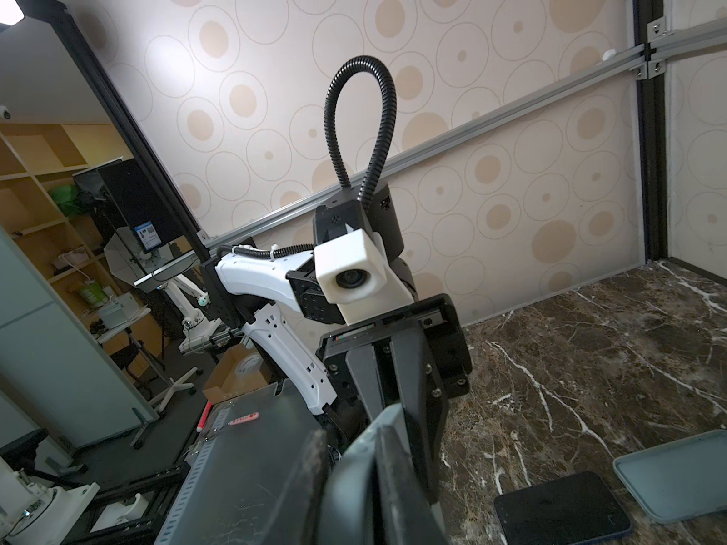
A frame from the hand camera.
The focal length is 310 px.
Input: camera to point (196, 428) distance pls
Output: About 0.853 meters.
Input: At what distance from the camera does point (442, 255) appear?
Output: About 0.783 meters.
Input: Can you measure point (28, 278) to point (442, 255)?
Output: About 2.576 meters.
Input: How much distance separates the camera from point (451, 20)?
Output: About 0.603 meters.
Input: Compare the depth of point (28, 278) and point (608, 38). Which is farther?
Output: Point (28, 278).
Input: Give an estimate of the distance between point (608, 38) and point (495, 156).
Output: About 0.279 meters.
